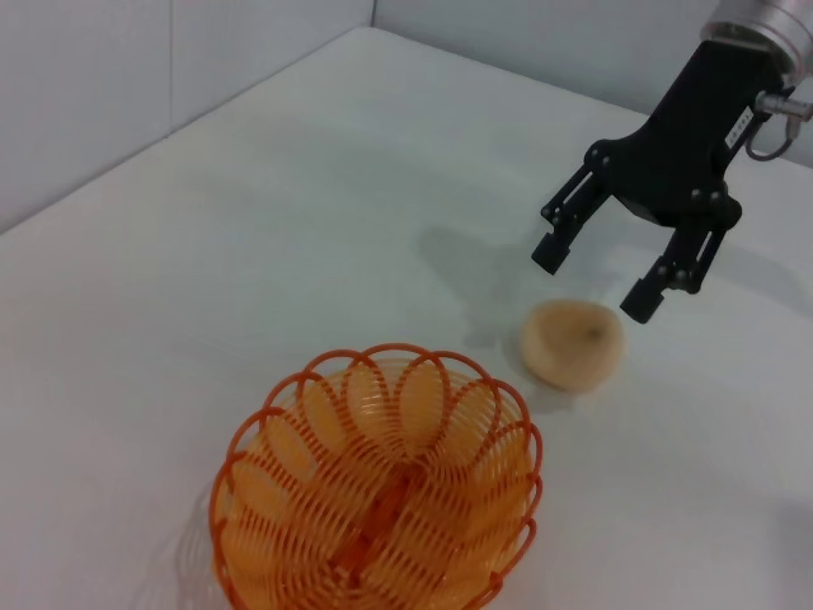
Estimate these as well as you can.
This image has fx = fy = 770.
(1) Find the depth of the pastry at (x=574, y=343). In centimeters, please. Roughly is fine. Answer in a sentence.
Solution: From the viewpoint of this photo, the pastry at (x=574, y=343) is 50cm away.
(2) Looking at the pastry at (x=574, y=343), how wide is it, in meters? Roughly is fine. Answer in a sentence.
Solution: Width-wise, the pastry at (x=574, y=343) comes in at 0.07m.
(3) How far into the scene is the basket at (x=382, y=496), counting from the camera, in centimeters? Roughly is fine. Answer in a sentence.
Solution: Looking through the camera, the basket at (x=382, y=496) is about 40cm away.
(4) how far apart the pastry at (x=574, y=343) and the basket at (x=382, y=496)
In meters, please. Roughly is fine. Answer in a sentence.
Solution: The Euclidean distance from the pastry at (x=574, y=343) to the basket at (x=382, y=496) measures 0.18m.
